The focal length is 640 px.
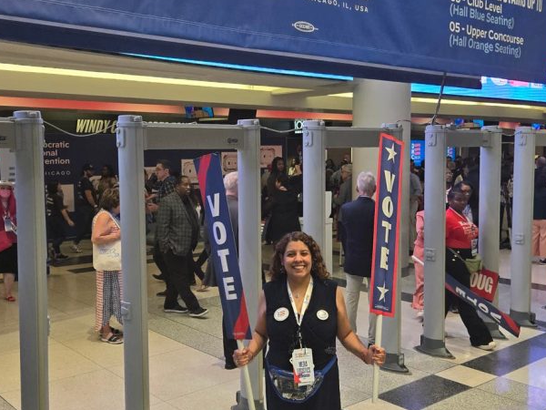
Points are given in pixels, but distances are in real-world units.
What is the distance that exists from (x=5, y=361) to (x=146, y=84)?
543cm

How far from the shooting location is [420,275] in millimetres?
6281

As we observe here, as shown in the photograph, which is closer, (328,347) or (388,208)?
(328,347)

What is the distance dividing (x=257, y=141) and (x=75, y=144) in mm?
9627

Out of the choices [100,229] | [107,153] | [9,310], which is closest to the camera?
[100,229]

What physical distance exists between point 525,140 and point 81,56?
15.6 feet

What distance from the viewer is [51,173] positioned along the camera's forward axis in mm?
12548

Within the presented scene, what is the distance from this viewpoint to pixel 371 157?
8.83m

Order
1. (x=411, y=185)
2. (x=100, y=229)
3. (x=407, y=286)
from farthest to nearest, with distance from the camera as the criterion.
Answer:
(x=411, y=185) > (x=407, y=286) > (x=100, y=229)

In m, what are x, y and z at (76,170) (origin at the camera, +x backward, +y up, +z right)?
(-12.96, 0.70, -4.01)

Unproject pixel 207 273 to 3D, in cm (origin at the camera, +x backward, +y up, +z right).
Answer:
(-652, -70, -67)

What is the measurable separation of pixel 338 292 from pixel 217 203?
956 millimetres

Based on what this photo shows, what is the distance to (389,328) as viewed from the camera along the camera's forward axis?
5276mm

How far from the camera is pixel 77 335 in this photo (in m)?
6.20

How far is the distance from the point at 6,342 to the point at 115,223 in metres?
1.56

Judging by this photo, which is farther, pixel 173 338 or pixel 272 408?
pixel 173 338

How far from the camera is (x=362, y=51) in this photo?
11.8 ft

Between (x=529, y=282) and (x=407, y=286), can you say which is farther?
(x=407, y=286)

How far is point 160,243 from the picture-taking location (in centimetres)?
673

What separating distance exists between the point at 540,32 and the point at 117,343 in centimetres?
448

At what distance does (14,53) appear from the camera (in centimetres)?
659

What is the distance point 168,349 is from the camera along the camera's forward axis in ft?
19.0

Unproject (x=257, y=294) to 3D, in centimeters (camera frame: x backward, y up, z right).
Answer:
(-424, -60, -10)
